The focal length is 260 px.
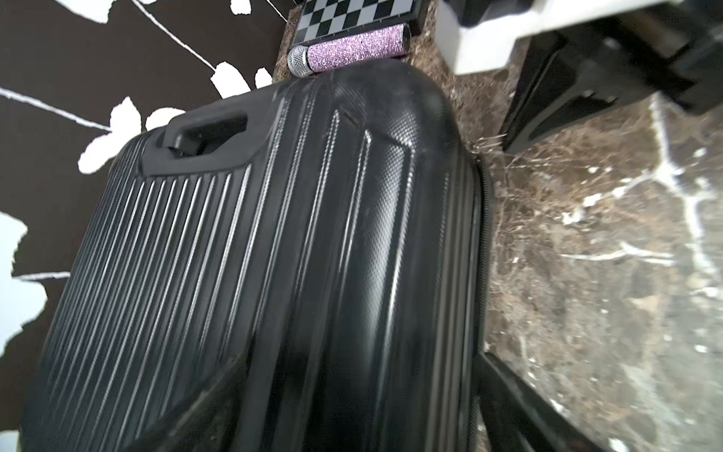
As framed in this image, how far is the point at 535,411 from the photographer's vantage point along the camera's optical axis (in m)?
0.067

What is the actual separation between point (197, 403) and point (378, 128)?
0.360 ft

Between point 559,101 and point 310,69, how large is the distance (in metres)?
0.435

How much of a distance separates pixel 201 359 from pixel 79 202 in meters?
0.378

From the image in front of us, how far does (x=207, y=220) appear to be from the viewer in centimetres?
16.3

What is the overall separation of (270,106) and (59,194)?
1.225 ft

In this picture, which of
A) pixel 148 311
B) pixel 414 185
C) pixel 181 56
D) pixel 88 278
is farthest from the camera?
pixel 181 56

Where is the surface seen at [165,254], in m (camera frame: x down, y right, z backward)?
(0.018, -0.139, -0.179)

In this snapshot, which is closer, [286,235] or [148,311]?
[286,235]

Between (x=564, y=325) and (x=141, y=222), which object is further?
(x=564, y=325)

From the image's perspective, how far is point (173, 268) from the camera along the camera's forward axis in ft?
0.556

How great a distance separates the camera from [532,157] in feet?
0.900

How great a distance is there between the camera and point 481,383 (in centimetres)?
9.2

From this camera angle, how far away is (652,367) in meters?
0.201

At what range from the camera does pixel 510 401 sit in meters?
0.075

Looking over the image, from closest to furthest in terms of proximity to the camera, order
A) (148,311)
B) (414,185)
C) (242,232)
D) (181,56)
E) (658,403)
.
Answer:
(414,185)
(242,232)
(148,311)
(658,403)
(181,56)

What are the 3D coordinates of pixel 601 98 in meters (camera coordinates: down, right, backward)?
(-0.070, 0.140, -0.149)

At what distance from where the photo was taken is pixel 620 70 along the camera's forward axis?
126 mm

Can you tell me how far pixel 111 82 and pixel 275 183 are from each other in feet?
1.380

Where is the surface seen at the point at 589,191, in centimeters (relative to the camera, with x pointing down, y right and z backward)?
(-3.1, 21.6, -24.4)

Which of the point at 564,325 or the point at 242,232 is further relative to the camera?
the point at 564,325

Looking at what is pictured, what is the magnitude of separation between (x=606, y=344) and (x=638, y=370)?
0.074ft

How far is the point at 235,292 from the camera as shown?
0.132 m
